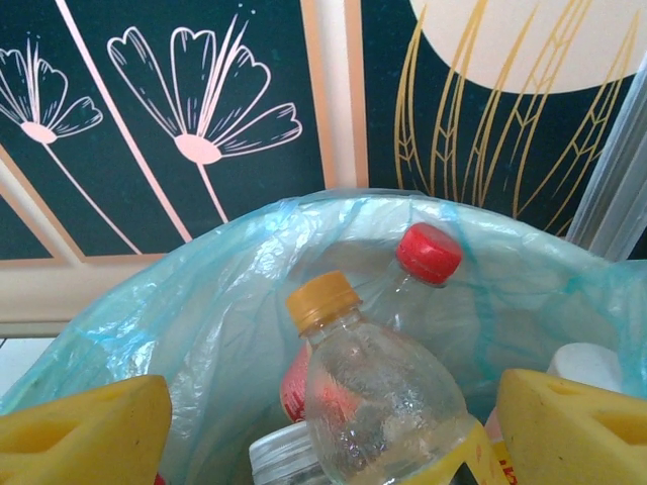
[request] How far past the fingertips, in the pointing direction, is the red-capped bottle near (428,255) (metres)? No need to be exact.
[reply] 0.10
[request] Does the red-capped bottle near (428,255) lie on the left-hand or right-hand side of the gripper?
[reply] right
